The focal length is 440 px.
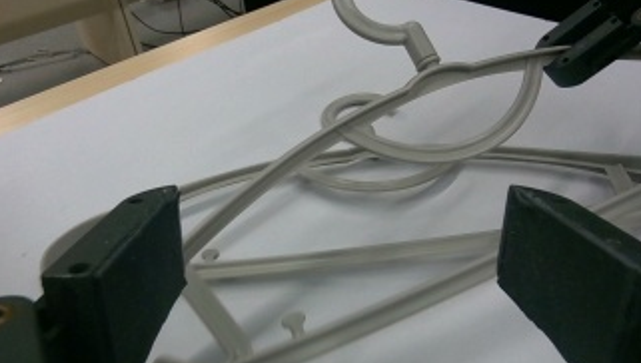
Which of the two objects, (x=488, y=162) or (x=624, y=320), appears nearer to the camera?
(x=624, y=320)

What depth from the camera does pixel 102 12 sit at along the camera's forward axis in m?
1.49

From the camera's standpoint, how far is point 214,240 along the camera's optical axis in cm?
27.2

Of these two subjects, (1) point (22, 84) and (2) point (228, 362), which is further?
(1) point (22, 84)

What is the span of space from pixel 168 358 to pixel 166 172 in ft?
0.50

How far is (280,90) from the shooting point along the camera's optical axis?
16.05 inches

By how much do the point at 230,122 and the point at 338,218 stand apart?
0.474 feet

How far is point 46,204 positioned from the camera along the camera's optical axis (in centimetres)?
30.0

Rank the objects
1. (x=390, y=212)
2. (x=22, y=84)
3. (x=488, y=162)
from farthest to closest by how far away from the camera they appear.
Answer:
(x=22, y=84) → (x=488, y=162) → (x=390, y=212)

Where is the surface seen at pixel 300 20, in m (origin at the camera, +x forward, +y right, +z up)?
(0.529, -0.025, 0.197)

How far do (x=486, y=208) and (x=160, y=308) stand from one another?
0.809 ft

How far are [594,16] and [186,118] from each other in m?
0.30

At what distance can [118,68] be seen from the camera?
496 millimetres

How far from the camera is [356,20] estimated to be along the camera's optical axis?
250mm

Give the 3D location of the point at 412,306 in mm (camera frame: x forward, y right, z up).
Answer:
(230, 48, -66)

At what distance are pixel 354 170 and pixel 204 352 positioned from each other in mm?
162

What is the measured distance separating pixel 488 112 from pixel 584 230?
0.32 m

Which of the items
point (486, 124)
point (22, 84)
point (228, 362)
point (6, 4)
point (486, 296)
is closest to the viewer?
point (228, 362)

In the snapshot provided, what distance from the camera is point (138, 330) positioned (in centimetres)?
7.7

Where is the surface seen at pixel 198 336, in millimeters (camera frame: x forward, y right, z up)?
(224, -64, -81)

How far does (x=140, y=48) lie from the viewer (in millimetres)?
1634

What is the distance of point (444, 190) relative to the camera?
301mm

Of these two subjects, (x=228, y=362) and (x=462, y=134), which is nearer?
(x=228, y=362)
